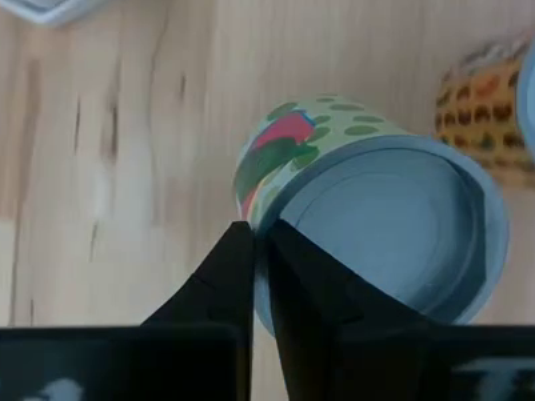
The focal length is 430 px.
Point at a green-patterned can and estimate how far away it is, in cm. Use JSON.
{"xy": [388, 199], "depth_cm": 11.5}
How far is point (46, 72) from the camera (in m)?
0.239
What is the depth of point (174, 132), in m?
0.234
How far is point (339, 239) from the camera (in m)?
0.117
